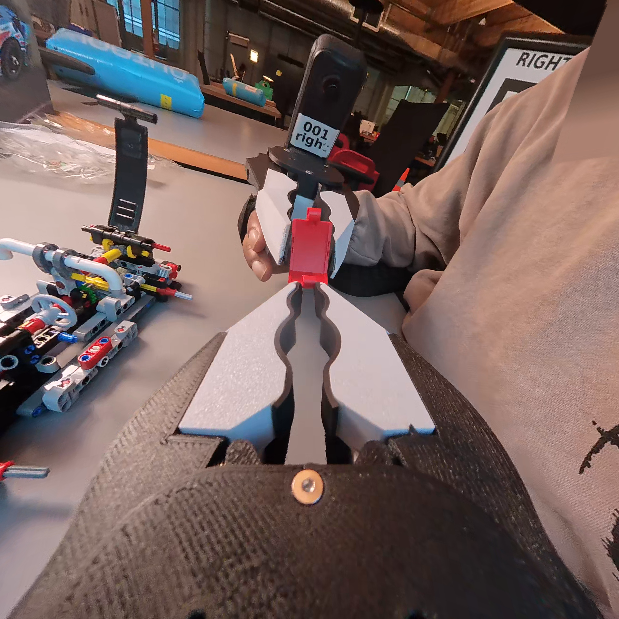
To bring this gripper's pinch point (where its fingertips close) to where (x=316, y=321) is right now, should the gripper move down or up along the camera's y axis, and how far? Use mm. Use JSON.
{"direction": "down", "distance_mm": 28}

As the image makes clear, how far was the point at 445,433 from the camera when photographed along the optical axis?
6.4cm

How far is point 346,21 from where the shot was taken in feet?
15.486

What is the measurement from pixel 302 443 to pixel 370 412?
135 millimetres

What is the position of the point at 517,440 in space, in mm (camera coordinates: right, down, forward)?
(154, 97, 193)

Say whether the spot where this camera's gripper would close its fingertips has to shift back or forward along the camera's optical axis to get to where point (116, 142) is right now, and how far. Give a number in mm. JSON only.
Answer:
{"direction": "forward", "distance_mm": 53}

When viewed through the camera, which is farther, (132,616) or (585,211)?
(585,211)

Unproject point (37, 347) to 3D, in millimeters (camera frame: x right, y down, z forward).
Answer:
(-163, 22, 155)

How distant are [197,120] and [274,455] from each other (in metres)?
1.098

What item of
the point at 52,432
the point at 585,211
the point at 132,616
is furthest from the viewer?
the point at 585,211

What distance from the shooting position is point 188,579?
0.040 meters

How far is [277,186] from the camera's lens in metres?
0.191

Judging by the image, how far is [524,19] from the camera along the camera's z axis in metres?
3.925

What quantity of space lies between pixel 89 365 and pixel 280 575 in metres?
0.186

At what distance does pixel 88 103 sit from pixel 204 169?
1.083ft

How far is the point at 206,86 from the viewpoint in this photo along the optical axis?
235.6 cm

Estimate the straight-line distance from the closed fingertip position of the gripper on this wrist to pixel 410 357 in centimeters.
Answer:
8.0

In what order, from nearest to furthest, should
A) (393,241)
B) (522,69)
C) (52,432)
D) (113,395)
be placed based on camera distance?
(52,432)
(113,395)
(393,241)
(522,69)

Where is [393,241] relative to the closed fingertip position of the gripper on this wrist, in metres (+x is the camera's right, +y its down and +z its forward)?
(0.127, -0.089, 0.240)

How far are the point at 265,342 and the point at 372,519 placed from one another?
58 mm

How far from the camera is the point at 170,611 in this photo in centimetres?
3.7

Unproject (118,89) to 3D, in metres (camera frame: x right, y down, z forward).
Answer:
(-0.580, -0.668, 0.789)

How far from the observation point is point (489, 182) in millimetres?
300

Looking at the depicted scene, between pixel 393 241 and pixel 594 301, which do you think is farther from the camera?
pixel 393 241

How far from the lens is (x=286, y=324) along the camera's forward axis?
10.1 centimetres

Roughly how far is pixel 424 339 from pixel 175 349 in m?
0.251

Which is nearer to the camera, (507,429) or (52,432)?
(52,432)
